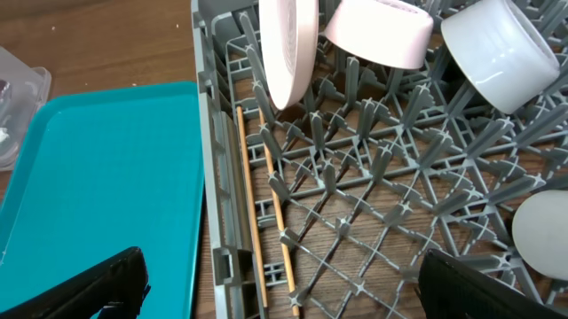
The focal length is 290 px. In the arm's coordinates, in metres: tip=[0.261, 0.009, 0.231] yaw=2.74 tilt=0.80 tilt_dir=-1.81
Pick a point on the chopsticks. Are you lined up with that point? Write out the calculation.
Chopsticks: at (250, 213)
Spot straight below the gripper: (316, 265)
Offset right in the picture ≈ -0.073 m
Offset up in the picture ≈ 0.057 m
Picture right, in the arm's axes = (cos(yaw), sin(yaw)) = (cos(2.74), sin(2.74)) = (-0.920, 0.391)
Picture up, in the arm's axes = (-sin(yaw), cos(yaw)) = (-0.391, -0.920)
Move = offset right * picture right + offset up * picture up = -0.073 * (-0.920, 0.391) + 0.057 * (-0.391, -0.920) = (0.045, -0.081) m
New position = tip + move = (0.261, 0.009) + (0.045, -0.081) = (0.306, -0.072) m
Length of the move = sqrt(0.045^2 + (-0.081)^2) = 0.093 m
Lined up (within 0.02 m)? 0.093 >= 0.02, so no
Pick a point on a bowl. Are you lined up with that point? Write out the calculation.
Bowl: at (382, 31)
Spot straight below the gripper: (316, 265)
Offset right in the picture ≈ 0.076 m
Offset up in the picture ≈ 0.212 m
Picture right, in the arm's axes = (cos(yaw), sin(yaw)) = (cos(2.74), sin(2.74)) = (-0.920, 0.391)
Picture up, in the arm's axes = (-sin(yaw), cos(yaw)) = (-0.391, -0.920)
Move = offset right * picture right + offset up * picture up = 0.076 * (-0.920, 0.391) + 0.212 * (-0.391, -0.920) = (-0.153, -0.165) m
New position = tip + move = (0.261, 0.009) + (-0.153, -0.165) = (0.108, -0.156) m
Length of the move = sqrt((-0.153)^2 + (-0.165)^2) = 0.225 m
Lined up (within 0.02 m)? 0.225 >= 0.02, so no
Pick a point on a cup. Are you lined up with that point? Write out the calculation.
Cup: at (501, 49)
Spot straight below the gripper: (316, 265)
Offset right in the picture ≈ 0.169 m
Offset up in the picture ≈ 0.173 m
Picture right, in the arm's axes = (cos(yaw), sin(yaw)) = (cos(2.74), sin(2.74)) = (-0.920, 0.391)
Picture up, in the arm's axes = (-sin(yaw), cos(yaw)) = (-0.391, -0.920)
Move = offset right * picture right + offset up * picture up = 0.169 * (-0.920, 0.391) + 0.173 * (-0.391, -0.920) = (-0.223, -0.093) m
New position = tip + move = (0.261, 0.009) + (-0.223, -0.093) = (0.038, -0.084) m
Length of the move = sqrt((-0.223)^2 + (-0.093)^2) = 0.242 m
Lined up (within 0.02 m)? 0.242 >= 0.02, so no
